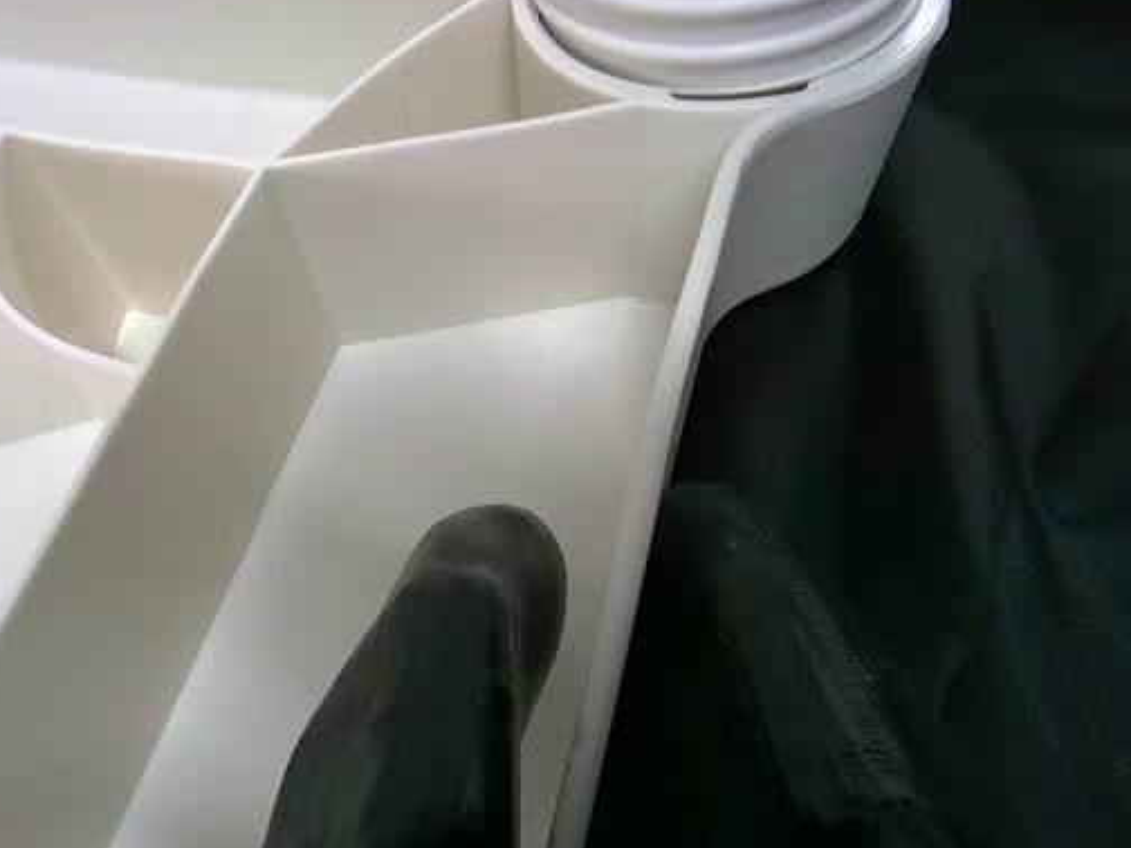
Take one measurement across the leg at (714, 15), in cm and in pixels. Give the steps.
True span ≈ 4.4 cm
Edges: (539, 15), (903, 15)
Apparent span = 903 − 539 = 364 px
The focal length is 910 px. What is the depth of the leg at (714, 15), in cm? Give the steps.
Depth = focal length × true span / apparent span = 910 × 4.4 / 364 = 11.0 cm
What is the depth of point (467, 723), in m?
0.062
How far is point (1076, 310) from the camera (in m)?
0.128
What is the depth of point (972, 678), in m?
0.102
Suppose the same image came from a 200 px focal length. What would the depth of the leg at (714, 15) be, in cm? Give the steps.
Depth = focal length × true span / apparent span = 200 × 4.4 / 364 = 2.4 cm
